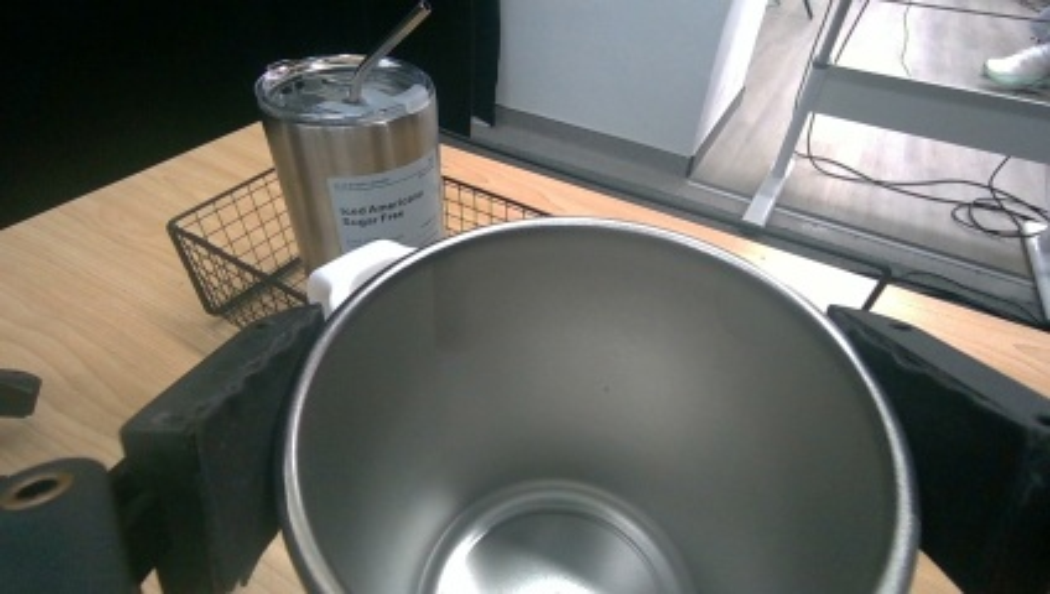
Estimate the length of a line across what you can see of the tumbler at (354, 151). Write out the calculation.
Actual span ~ 7.9 cm
Edge pixels: (278, 168), (436, 134)
Span in pixels = sqrt((436 - 278)**2 + (168 - 134)**2) = 162 px
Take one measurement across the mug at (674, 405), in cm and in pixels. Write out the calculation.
Actual span ~ 8.0 cm
Edge pixels: (290, 405), (885, 405)
Span in pixels = 885 - 290 = 595 px
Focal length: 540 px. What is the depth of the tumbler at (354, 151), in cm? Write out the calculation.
Distance = focal length * actual span / span in pixels = 540 * 7.9 / 162 = 26.3 cm
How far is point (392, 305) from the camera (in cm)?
8.7
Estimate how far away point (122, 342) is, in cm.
35.4
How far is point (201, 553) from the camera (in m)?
0.061
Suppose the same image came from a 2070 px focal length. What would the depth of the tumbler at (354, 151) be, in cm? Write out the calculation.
Distance = focal length * actual span / span in pixels = 2070 * 7.9 / 162 = 100.9 cm
